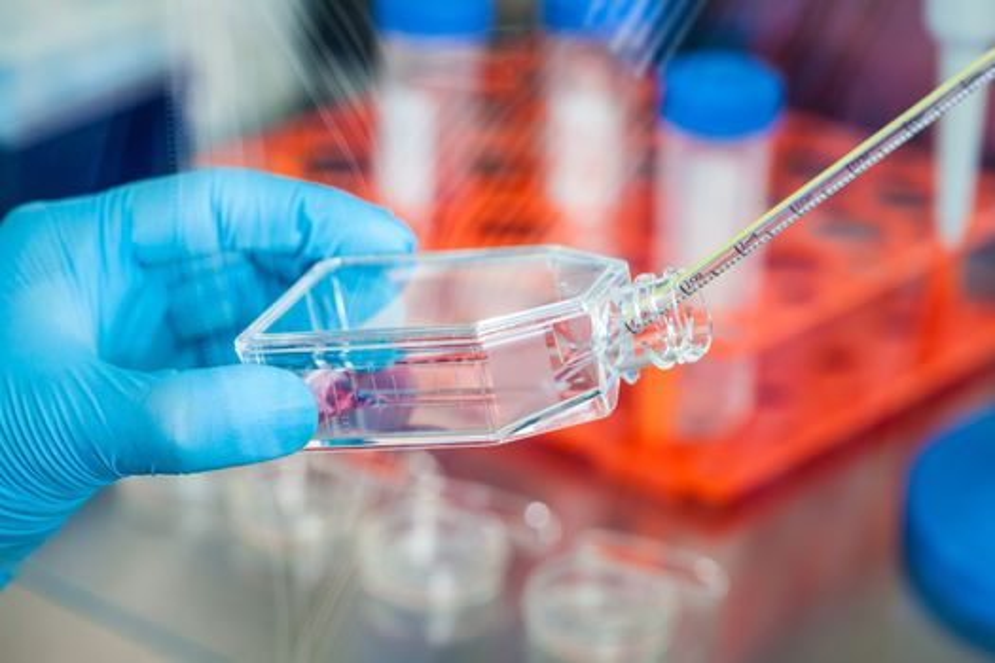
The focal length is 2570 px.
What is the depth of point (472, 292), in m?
0.57
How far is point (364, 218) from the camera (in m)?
0.57
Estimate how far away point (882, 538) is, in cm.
71.0
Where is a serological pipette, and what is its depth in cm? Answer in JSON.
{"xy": [815, 192], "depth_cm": 51.3}
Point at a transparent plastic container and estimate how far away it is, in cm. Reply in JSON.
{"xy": [470, 341], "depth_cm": 51.5}
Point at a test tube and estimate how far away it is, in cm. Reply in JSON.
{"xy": [717, 207], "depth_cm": 69.5}
